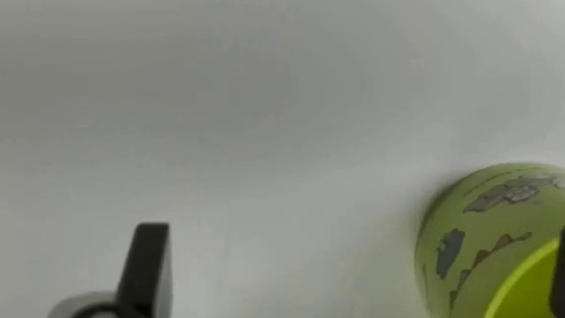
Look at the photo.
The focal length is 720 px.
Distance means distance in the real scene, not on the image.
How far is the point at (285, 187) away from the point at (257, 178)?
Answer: 0.012 m.
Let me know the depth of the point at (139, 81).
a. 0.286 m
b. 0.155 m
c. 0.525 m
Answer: a.
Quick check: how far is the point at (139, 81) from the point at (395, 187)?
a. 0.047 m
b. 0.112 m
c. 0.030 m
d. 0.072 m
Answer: b.
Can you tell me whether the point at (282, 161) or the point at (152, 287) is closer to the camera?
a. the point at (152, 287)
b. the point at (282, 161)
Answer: a.
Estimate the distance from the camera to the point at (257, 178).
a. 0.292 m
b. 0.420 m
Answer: a.
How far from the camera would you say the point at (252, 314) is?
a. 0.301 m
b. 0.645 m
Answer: a.
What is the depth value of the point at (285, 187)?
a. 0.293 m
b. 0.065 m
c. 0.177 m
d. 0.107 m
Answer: a.
